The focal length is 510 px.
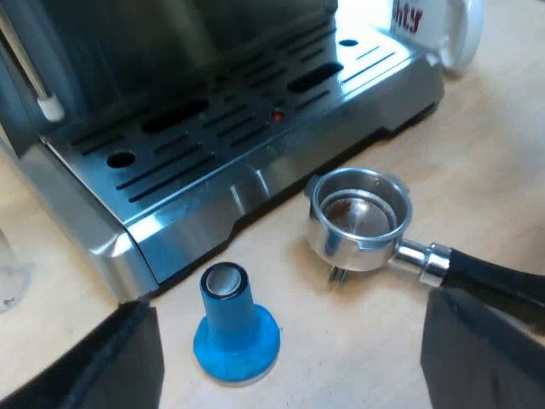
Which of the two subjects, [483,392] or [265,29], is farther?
[265,29]

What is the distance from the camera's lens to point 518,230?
0.367 meters

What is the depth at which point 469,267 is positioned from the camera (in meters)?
0.305

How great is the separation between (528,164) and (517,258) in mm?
103

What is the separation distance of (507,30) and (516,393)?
1.894 feet

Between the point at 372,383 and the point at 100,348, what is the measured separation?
22.8 centimetres

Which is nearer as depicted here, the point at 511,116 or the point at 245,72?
the point at 245,72

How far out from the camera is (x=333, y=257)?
0.976ft

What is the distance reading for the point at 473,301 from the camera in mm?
107

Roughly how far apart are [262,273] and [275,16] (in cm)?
23.8

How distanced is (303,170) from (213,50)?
0.452ft

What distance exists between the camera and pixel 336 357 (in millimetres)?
304

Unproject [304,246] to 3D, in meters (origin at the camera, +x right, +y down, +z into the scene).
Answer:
(0.018, 0.021, 0.364)

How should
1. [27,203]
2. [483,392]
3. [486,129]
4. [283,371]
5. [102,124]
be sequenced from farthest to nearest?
[486,129]
[27,203]
[102,124]
[283,371]
[483,392]

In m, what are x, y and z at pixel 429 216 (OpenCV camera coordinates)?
(0.110, -0.001, 0.380)

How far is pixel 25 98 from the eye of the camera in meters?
0.343

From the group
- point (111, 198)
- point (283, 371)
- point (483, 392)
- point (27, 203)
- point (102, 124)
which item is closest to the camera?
point (483, 392)

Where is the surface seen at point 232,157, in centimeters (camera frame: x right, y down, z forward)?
(-3.1, -4.1, 34.8)

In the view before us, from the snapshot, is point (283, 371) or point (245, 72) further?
point (245, 72)

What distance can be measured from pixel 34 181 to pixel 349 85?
0.238 m

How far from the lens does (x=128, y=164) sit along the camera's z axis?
0.359 meters

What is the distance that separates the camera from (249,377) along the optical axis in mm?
288

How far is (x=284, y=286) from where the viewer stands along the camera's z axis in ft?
1.116
